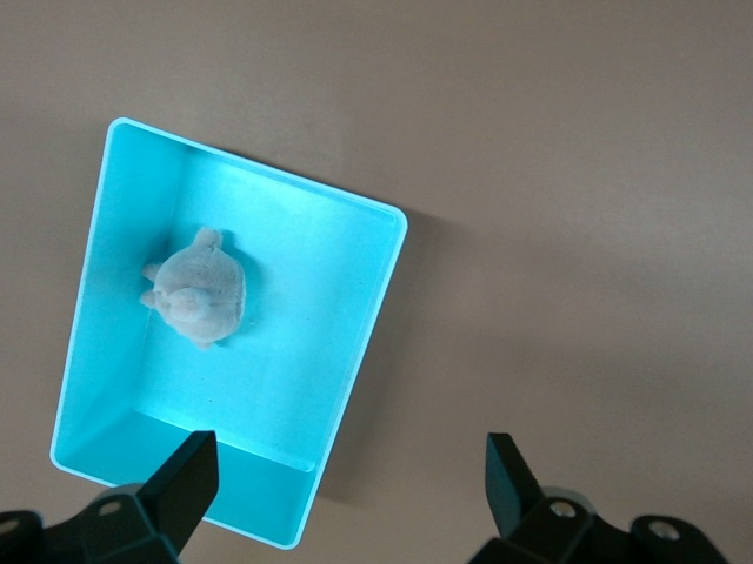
What's the actual width across the small grey plush toy (centimetres)? A rough figure will do. Answer: 8 centimeters.
Depth of the blue container from the viewer (centimetres)? A rough figure will do. Answer: 45 centimeters.
please estimate depth for the small grey plush toy
Answer in centimetres. A rough figure will do. Answer: 38 centimeters.
